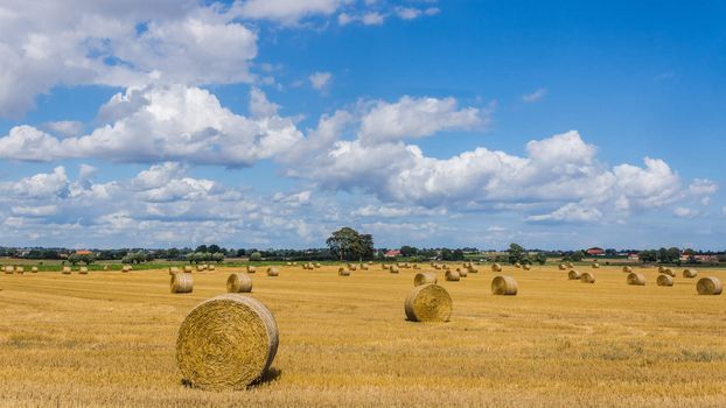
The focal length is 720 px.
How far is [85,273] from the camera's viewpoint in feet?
194

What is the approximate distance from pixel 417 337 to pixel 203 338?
6379 mm

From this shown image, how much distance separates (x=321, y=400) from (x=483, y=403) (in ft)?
7.46

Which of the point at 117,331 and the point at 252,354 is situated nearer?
the point at 252,354

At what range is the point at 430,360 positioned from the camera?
13.5 meters

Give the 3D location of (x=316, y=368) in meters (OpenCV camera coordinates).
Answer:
(-0.81, 2.91, 12.61)

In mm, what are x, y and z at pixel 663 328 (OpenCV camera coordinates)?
(8216, 3398, 19594)

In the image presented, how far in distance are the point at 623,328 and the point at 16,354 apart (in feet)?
48.5

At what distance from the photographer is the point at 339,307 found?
85.9ft

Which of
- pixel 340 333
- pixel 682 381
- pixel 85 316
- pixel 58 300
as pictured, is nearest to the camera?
pixel 682 381

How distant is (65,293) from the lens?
33.3m

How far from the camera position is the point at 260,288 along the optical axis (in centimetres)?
3772

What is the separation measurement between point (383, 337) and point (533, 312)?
8.68m

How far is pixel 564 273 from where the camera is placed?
212 feet

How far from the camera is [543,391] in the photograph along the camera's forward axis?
10.9 metres

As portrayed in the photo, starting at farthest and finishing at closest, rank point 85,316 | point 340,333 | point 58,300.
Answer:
point 58,300 → point 85,316 → point 340,333

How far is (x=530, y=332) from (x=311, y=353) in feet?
20.9

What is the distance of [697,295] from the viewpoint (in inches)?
1344

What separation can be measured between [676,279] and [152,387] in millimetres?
50020

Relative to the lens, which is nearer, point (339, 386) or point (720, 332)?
point (339, 386)

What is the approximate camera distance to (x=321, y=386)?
1116 cm

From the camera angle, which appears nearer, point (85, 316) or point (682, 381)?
point (682, 381)

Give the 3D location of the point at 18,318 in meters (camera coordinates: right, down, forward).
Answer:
(-10.18, 3.39, 21.16)
